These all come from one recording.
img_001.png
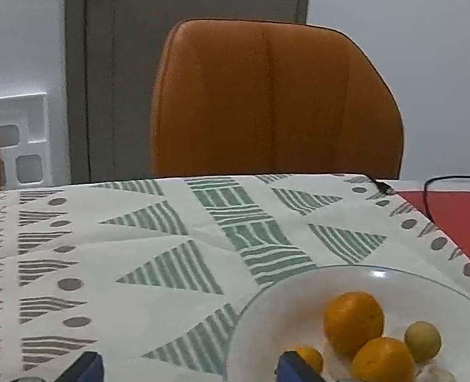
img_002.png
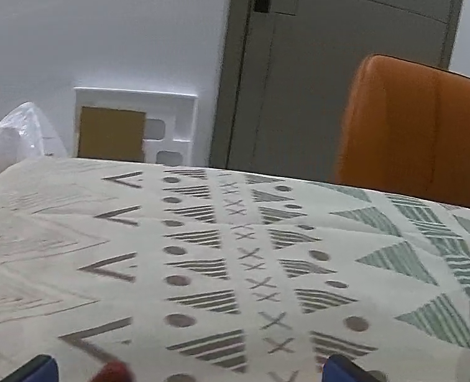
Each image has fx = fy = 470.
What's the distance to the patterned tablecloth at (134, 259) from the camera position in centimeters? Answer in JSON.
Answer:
{"estimate_cm": 34.6}
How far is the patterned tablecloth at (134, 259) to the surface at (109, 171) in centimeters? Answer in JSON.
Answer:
{"estimate_cm": 18.1}
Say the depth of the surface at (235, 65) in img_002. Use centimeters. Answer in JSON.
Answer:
{"estimate_cm": 164.6}
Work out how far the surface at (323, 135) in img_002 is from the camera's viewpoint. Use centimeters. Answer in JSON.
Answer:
{"estimate_cm": 177.3}
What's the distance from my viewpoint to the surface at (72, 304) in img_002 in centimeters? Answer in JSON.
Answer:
{"estimate_cm": 28.5}
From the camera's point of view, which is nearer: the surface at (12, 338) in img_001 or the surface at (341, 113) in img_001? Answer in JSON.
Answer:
{"estimate": "surface at (12, 338) in img_001"}
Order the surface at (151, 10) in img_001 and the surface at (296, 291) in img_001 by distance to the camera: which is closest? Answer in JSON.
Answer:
{"estimate": "surface at (296, 291) in img_001"}
